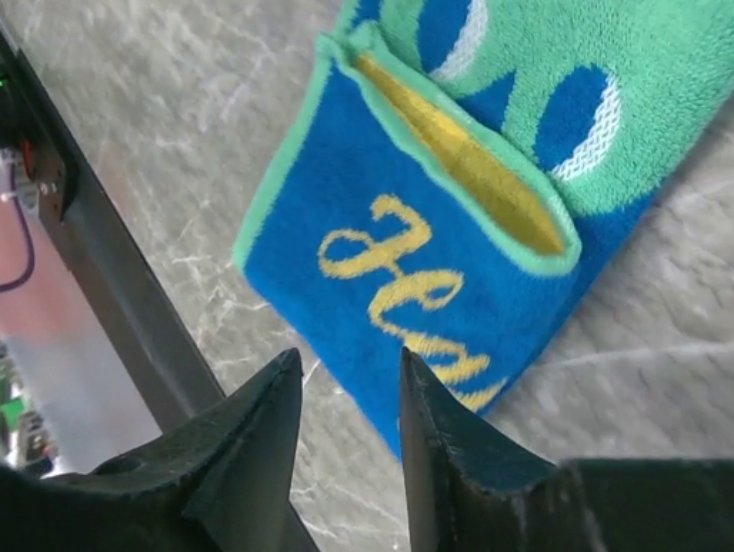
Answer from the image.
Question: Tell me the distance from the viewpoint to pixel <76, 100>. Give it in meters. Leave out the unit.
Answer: 0.401

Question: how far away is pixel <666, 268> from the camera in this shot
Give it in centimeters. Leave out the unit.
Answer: 15.5

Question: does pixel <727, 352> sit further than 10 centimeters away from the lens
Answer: Yes.

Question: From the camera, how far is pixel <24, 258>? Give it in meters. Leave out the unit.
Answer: 0.594

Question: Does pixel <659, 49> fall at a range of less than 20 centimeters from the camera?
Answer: Yes.

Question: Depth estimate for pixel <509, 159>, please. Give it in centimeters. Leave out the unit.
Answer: 16.5

